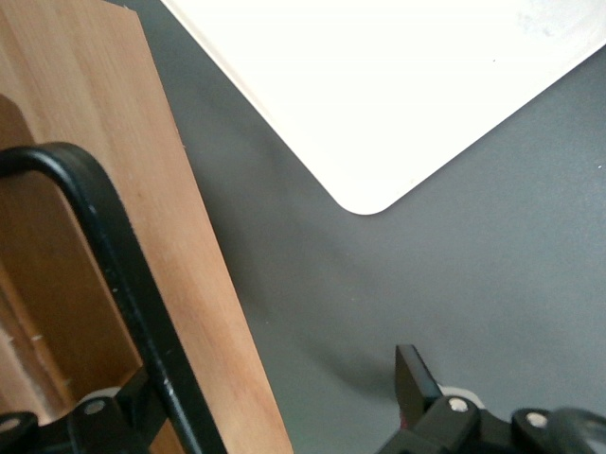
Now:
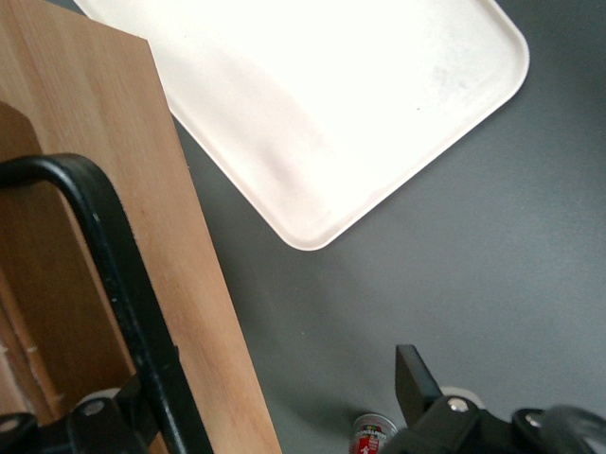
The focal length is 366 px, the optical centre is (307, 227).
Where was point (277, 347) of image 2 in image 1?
[325, 312]
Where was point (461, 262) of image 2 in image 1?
[526, 224]
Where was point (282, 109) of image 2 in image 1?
[343, 61]
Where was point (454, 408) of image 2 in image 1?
on the gripper
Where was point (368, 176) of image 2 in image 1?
[434, 134]
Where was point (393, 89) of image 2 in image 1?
[468, 38]
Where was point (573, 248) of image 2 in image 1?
out of view
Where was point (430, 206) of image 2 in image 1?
[497, 166]
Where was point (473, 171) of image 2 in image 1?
[548, 128]
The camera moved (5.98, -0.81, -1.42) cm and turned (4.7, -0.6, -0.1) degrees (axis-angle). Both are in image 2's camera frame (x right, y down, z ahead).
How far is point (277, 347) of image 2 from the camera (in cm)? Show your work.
In image 1: (325, 312)
Lens distortion: small
Corrected for the turn = (325, 312) rotated by (-4.7, 0.6, 0.1) degrees = (329, 344)
Parallax in x = 329 − 277 = 52 px
Pixels from centre = 329 − 307 = 22 px
Depth = (focal length × move right − pixels from centre × move ahead) ÷ parallax = (366 × 5.98 − 22 × (-1.42)) ÷ 52 = (2188.68 − (-31.24)) ÷ 52 = 2219.92 ÷ 52 = 42.7 cm
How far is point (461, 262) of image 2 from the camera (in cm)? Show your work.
In image 1: (526, 224)
Lens distortion: small
Corrected for the turn = (526, 224) rotated by (-4.7, 0.6, 0.1) degrees = (532, 255)
Parallax in x = 532 − 461 = 71 px
Pixels from centre = 532 − 307 = 225 px
Depth = (focal length × move right − pixels from centre × move ahead) ÷ parallax = (366 × 5.98 − 225 × (-1.42)) ÷ 71 = (2188.68 − (-319.5)) ÷ 71 = 2508.18 ÷ 71 = 35.3 cm
